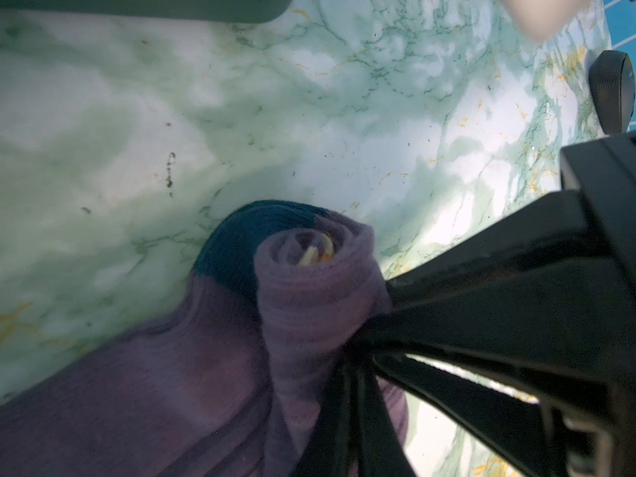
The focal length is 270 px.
Question: Seen from the camera, which is farther off, pixel (x=278, y=26) or pixel (x=373, y=118)? Tell me briefly.
Answer: Pixel (x=373, y=118), by depth.

Question: How far is pixel (x=416, y=376) from me, looking through this camera (centimeters)? Round it. Tell me briefly.
Answer: 8 centimeters, roughly.

Question: does pixel (x=476, y=72) sit further than 8 centimeters away from the lens
Answer: Yep.

Question: Give me the depth of pixel (x=145, y=230). Report lengths in centimeters. Round it. Tell me briefly.
Answer: Roughly 10 centimeters from the viewpoint.

Question: What is the distance between the camera and pixel (x=435, y=44) (centimeters)? Round it. Answer in a sentence.
Answer: It's about 16 centimeters away.

Question: Length of the straight line joining pixel (x=435, y=44) and pixel (x=373, y=118) (centimeters)? Round it. Tell me briefly.
Answer: roughly 8 centimeters

